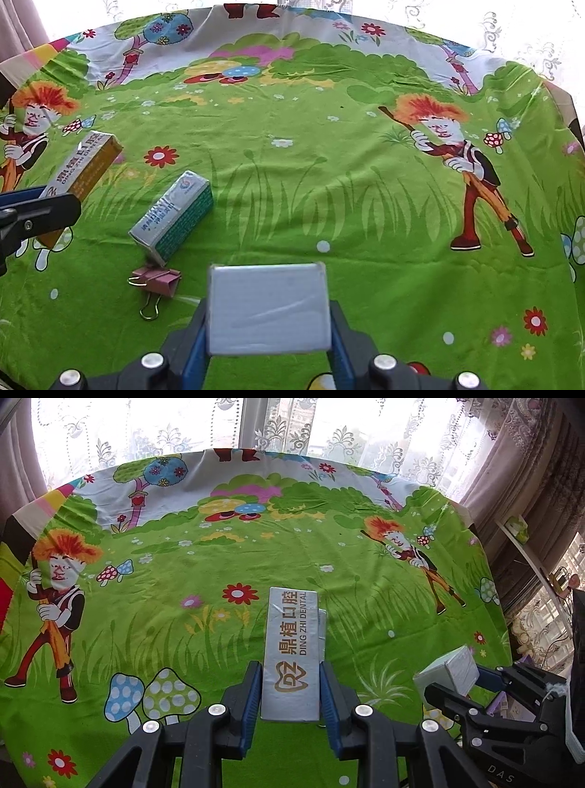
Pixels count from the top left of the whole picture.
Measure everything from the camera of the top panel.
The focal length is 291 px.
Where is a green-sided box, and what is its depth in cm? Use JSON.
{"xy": [172, 216], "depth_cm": 19.9}
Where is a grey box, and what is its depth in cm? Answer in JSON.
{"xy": [269, 310], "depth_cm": 9.9}
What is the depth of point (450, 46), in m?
0.398
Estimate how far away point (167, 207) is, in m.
0.202
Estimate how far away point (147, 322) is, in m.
0.188
